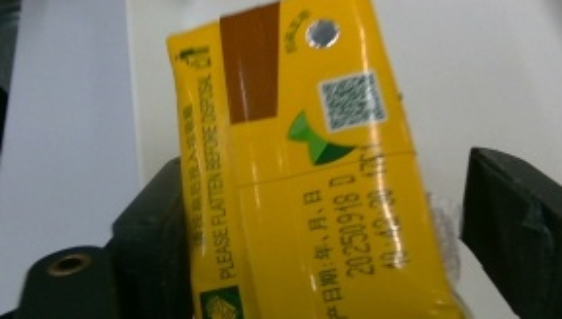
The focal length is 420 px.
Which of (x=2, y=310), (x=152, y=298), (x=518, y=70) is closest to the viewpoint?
(x=152, y=298)

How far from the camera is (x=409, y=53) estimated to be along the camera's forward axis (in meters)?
0.19

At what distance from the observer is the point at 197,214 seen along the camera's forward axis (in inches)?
2.49

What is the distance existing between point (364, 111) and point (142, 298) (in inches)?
1.78

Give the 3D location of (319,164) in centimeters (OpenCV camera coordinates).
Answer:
(0.6, 0.1, 6.8)

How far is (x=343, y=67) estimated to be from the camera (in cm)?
7.3

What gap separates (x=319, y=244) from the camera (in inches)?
2.53

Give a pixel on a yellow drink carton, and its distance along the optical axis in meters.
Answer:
[310, 174], 0.068 meters

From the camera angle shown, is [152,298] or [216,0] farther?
[216,0]

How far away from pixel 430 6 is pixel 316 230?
0.545ft

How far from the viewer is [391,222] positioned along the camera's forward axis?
0.206 ft

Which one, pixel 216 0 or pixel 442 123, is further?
pixel 216 0

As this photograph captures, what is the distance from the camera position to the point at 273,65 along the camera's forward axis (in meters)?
0.08

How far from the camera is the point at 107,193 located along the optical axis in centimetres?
20.6

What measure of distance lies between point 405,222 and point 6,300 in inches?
8.08

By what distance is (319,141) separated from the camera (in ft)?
0.23

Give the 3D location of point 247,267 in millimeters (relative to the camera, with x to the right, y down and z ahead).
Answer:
(-5, 17, 67)

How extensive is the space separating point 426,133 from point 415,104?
0.048 feet
